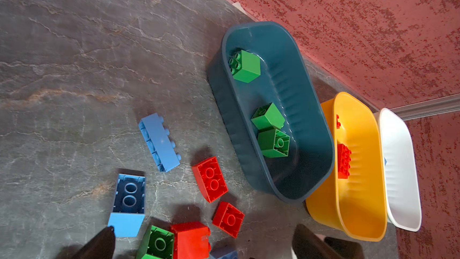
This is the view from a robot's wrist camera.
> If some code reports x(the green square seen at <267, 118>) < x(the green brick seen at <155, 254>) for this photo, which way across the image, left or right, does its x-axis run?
left
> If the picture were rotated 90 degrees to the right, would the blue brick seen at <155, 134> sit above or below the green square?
above
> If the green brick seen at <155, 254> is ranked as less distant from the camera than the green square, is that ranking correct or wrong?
correct
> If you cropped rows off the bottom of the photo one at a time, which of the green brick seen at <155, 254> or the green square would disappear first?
the green brick
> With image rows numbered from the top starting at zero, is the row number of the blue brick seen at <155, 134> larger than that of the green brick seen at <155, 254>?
no
